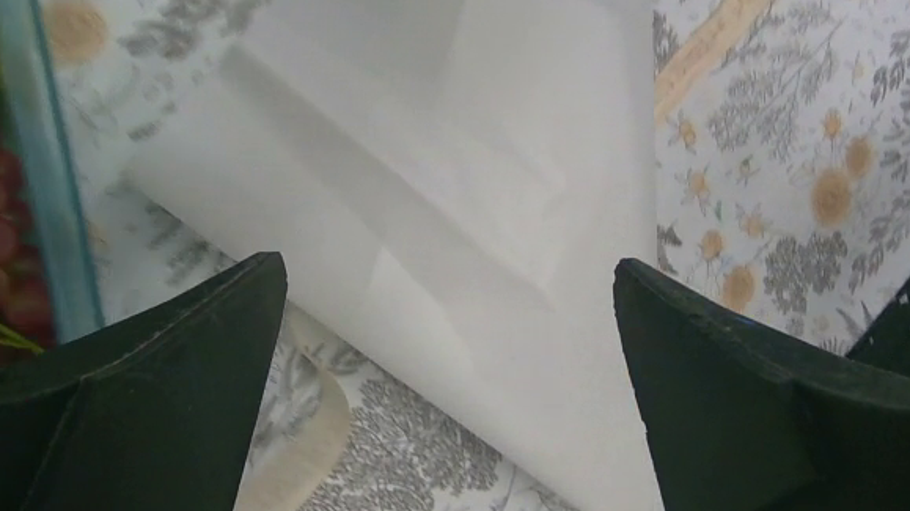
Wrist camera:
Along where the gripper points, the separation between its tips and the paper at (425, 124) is 103 millimetres.
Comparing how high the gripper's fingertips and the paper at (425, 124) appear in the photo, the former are lower.
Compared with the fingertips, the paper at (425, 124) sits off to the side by 11 millimetres left.
